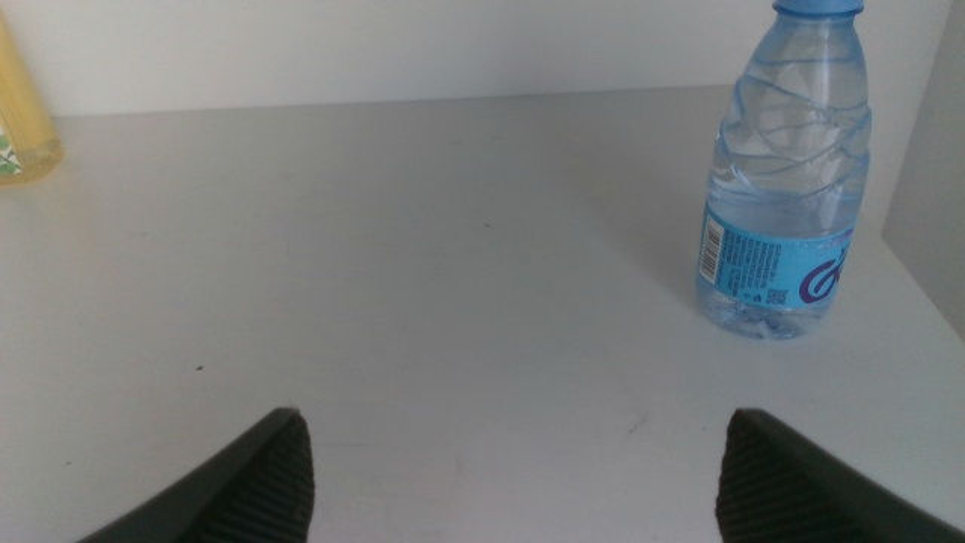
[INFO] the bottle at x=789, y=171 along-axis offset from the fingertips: 17.9 cm.
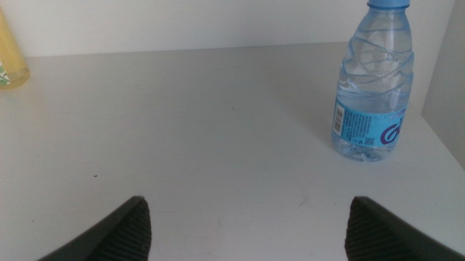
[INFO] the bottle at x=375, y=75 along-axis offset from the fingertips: 18.4 cm.
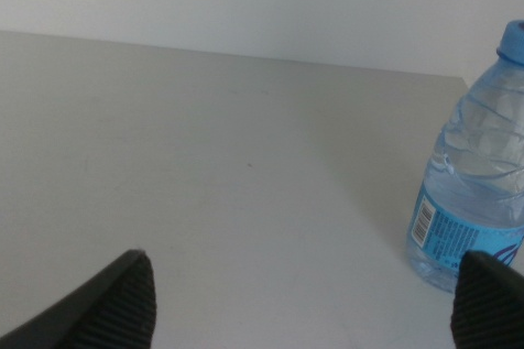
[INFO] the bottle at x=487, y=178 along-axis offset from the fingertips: 14.3 cm.
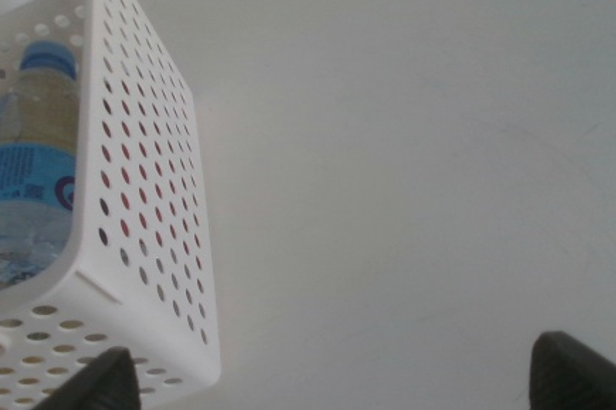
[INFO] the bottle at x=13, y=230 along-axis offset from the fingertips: 18.1 cm.
